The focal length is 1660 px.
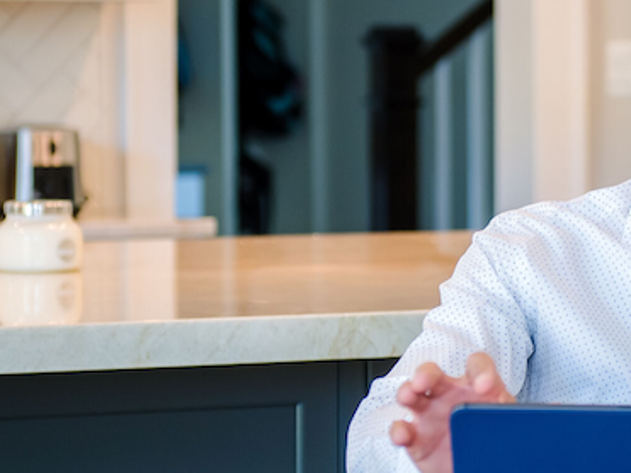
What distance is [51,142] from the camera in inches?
168

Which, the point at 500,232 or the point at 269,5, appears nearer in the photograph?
the point at 500,232

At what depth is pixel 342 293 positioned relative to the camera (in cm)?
219

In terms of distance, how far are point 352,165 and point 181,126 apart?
2.70ft

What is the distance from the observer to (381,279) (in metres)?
2.37

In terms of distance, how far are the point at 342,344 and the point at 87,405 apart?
0.31 m

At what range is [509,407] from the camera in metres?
0.97

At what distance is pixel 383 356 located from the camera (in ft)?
6.55

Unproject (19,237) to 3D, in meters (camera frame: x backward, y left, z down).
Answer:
(-2.45, 0.43, 0.00)

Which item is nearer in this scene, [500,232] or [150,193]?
[500,232]

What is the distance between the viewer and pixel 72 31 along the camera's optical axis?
452 cm

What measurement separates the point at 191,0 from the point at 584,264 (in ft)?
17.4

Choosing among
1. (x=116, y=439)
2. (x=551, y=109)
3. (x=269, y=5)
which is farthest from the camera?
(x=269, y=5)

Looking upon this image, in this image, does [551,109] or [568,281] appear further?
[551,109]

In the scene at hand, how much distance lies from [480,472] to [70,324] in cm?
96

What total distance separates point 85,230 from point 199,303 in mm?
2172

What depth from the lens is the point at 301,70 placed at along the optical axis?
7.11 meters

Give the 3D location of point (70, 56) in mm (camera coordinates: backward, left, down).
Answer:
(-4528, 660, -484)

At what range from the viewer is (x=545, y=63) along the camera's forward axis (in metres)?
4.14

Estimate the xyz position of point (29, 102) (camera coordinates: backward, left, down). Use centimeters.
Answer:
(-450, 77, -36)

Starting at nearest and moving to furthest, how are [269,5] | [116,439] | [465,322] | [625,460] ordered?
[625,460] < [465,322] < [116,439] < [269,5]

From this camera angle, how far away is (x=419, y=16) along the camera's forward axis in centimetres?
723

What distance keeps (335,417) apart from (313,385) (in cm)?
5
